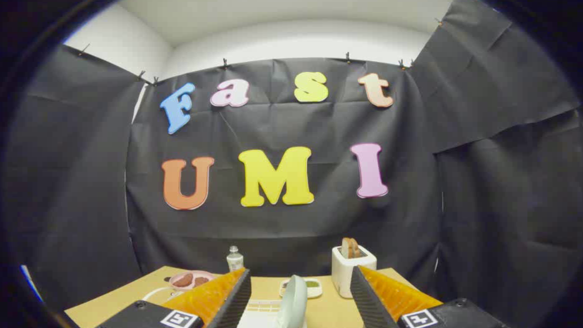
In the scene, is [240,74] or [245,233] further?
[240,74]

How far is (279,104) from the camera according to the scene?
41.12 inches

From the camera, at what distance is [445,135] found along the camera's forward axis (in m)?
0.795

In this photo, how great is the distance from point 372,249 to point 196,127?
1.159 metres

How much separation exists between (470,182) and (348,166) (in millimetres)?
606

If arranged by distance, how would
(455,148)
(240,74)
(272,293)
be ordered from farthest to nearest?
(240,74) > (455,148) > (272,293)

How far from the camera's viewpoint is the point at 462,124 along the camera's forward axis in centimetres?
64.8

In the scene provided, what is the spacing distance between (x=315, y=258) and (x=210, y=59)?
1568 millimetres

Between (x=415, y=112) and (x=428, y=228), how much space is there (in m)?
0.752

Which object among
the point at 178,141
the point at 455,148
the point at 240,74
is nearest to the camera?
the point at 455,148

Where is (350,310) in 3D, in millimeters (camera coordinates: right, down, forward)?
(167, 479, 413)

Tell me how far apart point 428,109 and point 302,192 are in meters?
0.901

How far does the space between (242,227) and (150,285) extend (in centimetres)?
54.9

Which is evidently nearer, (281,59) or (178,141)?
(178,141)

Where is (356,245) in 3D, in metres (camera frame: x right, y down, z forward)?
(0.221, 0.312, 0.607)

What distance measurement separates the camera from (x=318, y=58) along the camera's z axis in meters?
1.126

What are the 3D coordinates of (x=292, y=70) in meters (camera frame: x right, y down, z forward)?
(-0.005, -0.658, 1.106)

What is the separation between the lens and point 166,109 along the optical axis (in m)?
1.013

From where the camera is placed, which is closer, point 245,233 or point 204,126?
point 245,233

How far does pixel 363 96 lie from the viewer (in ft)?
3.449

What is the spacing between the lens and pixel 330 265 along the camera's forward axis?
81.5 centimetres

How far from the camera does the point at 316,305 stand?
46.3 cm

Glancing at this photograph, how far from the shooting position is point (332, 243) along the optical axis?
844mm
